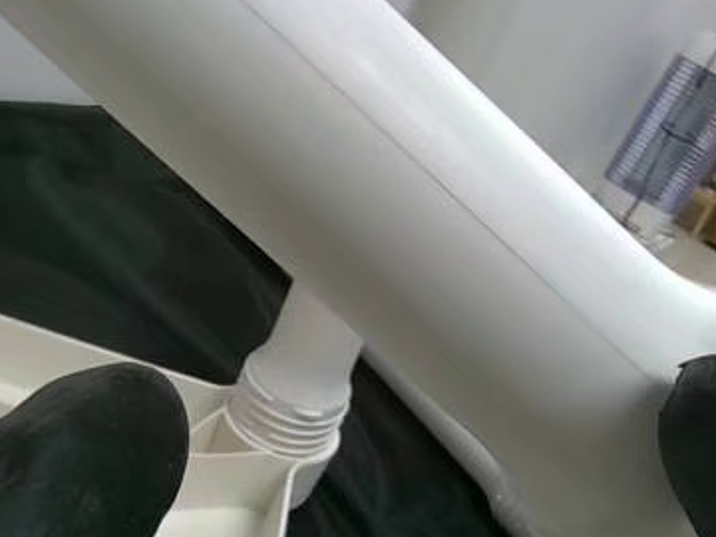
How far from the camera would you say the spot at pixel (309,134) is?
9.7 cm
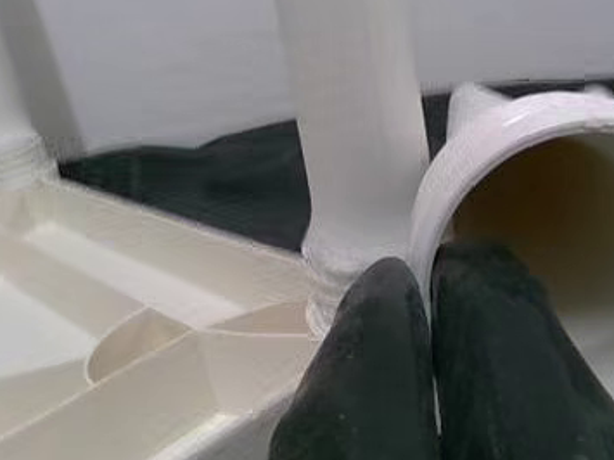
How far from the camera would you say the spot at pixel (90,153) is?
48.7 cm
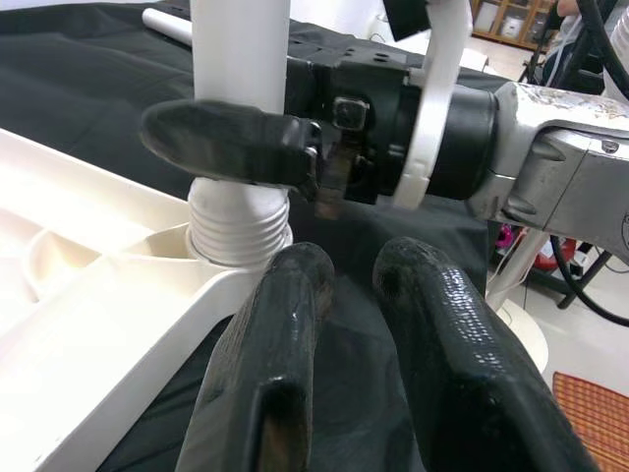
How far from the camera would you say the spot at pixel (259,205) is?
16.5 cm
